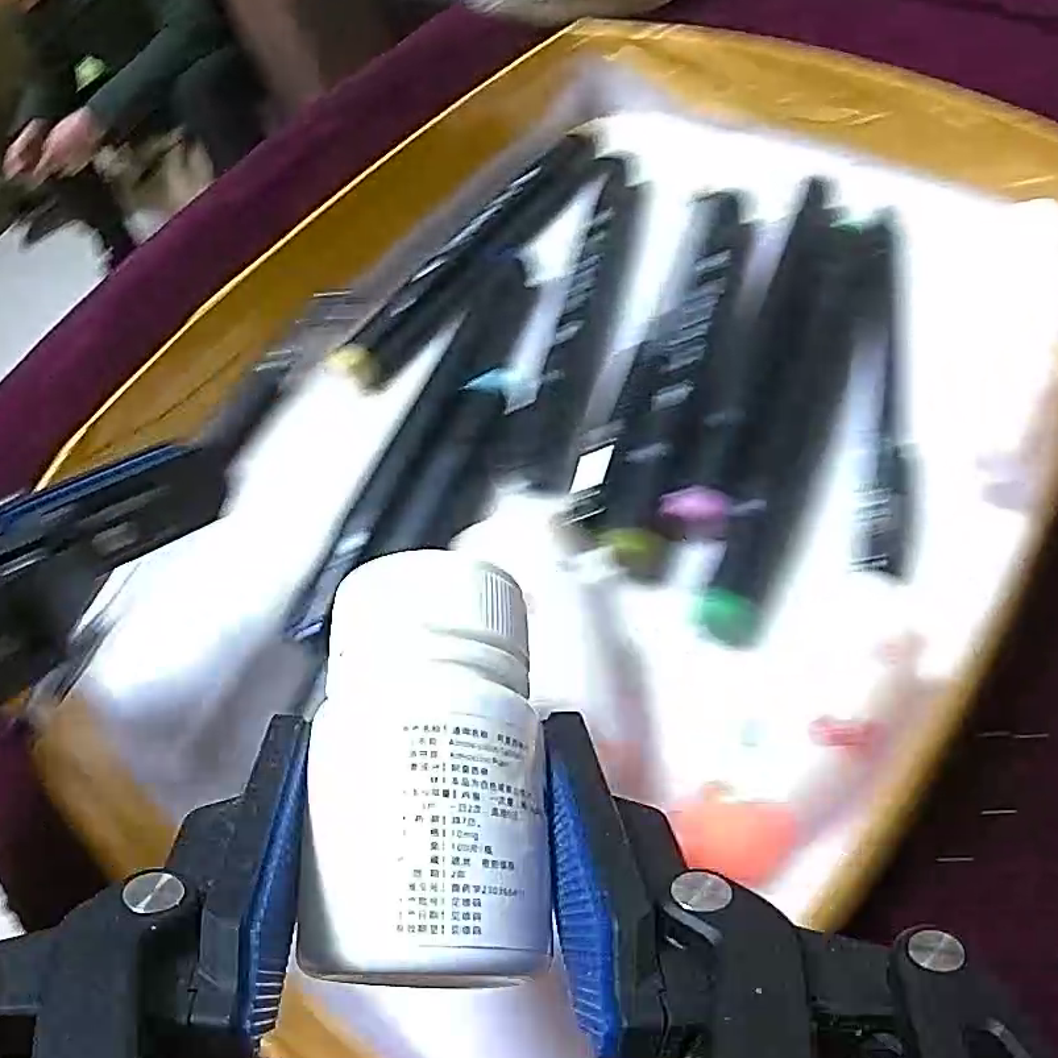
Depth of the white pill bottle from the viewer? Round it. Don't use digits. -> ten centimetres
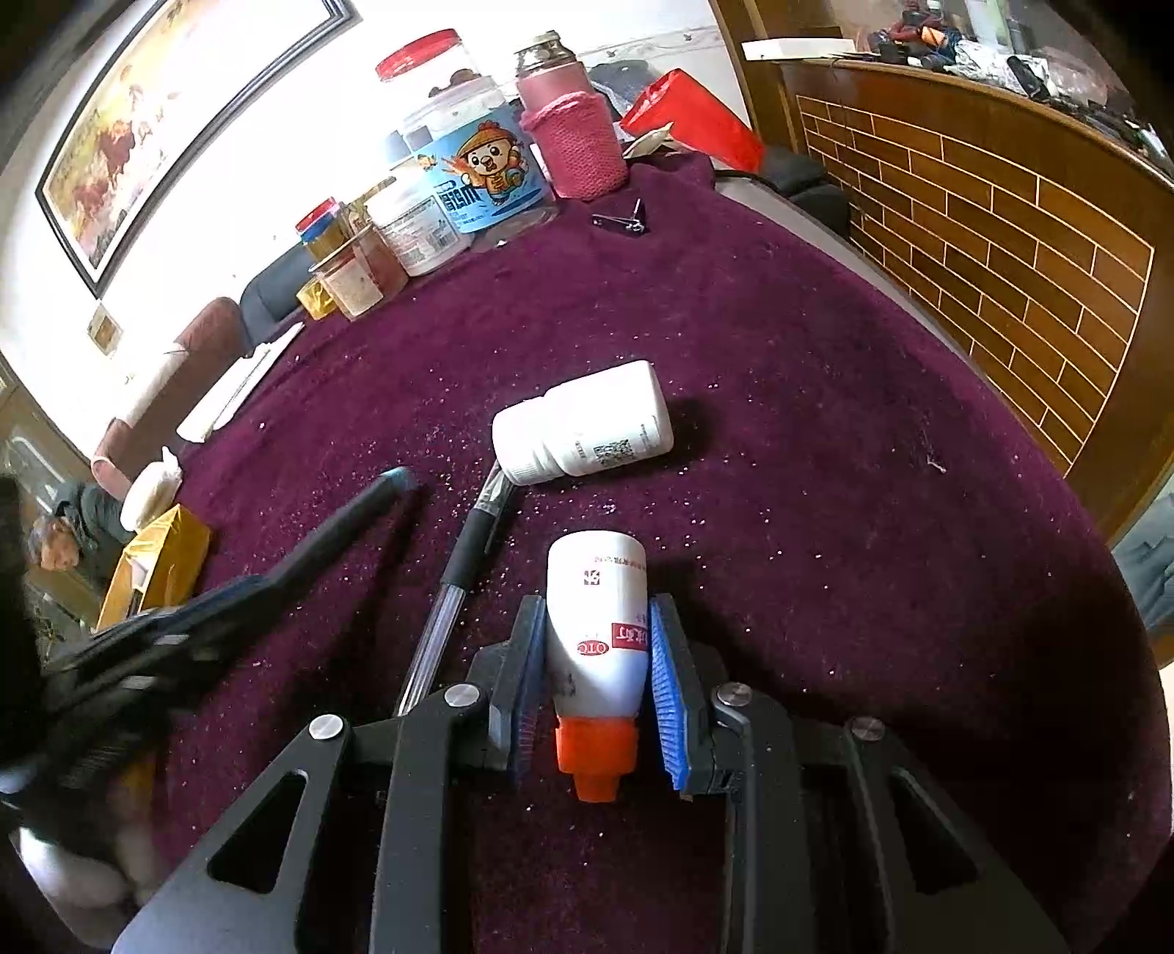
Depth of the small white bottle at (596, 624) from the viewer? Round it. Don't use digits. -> eleven centimetres
